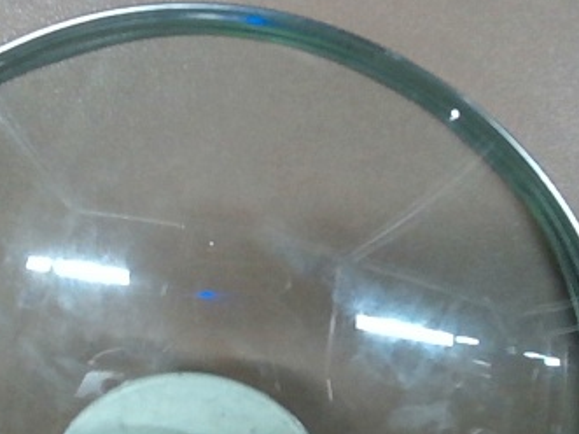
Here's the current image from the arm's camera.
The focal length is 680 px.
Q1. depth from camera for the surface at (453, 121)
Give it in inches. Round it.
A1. 7

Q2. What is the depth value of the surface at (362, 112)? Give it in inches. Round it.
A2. 7

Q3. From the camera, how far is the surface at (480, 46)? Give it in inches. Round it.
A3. 7

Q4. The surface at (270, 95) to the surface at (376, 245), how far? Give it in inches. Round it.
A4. 2

